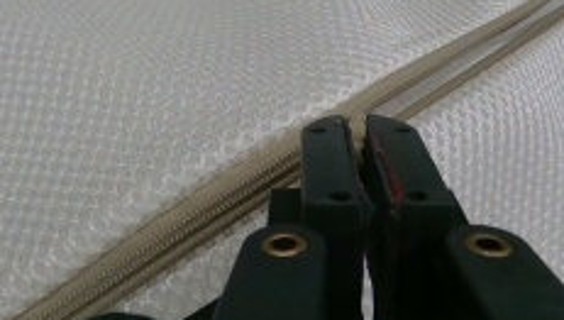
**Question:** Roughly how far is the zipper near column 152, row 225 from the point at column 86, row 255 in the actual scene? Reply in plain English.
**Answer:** Measured point to point, the zipper near column 152, row 225 and the point at column 86, row 255 are 0.6 inches apart.

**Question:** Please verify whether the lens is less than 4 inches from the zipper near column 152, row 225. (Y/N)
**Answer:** N

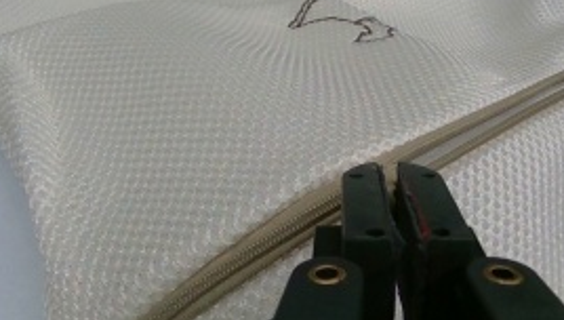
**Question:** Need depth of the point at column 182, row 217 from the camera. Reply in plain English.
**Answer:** The distance between the lens and the point at column 182, row 217 is 5.8 inches.

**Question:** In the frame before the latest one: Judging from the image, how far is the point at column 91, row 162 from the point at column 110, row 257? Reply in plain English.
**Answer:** The real-world distance between the point at column 91, row 162 and the point at column 110, row 257 is approximately 1.9 inches.

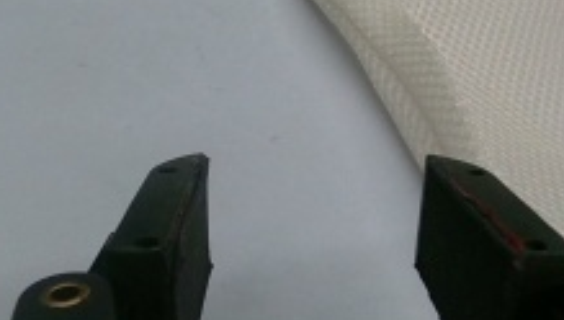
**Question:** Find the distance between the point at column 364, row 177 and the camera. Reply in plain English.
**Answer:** The point at column 364, row 177 sits 7.8 inches from the camera.

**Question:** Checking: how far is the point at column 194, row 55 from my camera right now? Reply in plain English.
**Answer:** Relative to the camera, the point at column 194, row 55 sits at a depth of 8.9 inches.

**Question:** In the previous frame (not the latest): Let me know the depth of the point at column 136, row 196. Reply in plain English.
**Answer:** The point at column 136, row 196 lies at roughly 6.6 inches from the camera.

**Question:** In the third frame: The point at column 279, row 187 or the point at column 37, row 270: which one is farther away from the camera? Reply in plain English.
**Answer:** Of the pair the point at column 279, row 187 and the point at column 37, row 270, the one farther out is the point at column 279, row 187.

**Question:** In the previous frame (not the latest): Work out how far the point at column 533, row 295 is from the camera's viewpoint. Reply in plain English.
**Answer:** The estimated depth of the point at column 533, row 295 from the camera is 2.5 inches.

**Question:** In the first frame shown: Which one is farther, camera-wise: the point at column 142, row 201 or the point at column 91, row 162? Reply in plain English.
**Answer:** Of the point at column 142, row 201 and the point at column 91, row 162, the one sitting further away is the point at column 91, row 162.

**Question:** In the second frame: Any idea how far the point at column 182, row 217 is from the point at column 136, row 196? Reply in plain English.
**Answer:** Straight-line distance, the point at column 182, row 217 to the point at column 136, row 196: 1.1 inches.

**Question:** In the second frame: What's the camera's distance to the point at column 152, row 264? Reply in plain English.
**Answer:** From where the picture was taken, the point at column 152, row 264 is about 5.2 inches away.

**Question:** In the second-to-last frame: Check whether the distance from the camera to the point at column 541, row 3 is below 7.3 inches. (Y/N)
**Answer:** N

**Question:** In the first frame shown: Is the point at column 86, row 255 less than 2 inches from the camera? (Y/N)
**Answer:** N

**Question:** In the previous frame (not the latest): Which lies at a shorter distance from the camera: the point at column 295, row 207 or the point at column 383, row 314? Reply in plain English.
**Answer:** From the camera's viewpoint, the closer of the point at column 295, row 207 and the point at column 383, row 314 is the point at column 383, row 314.

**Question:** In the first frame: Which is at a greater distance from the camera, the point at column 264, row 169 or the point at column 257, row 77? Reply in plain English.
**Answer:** Of the two, the point at column 264, row 169 and the point at column 257, row 77, the farther is the point at column 257, row 77.

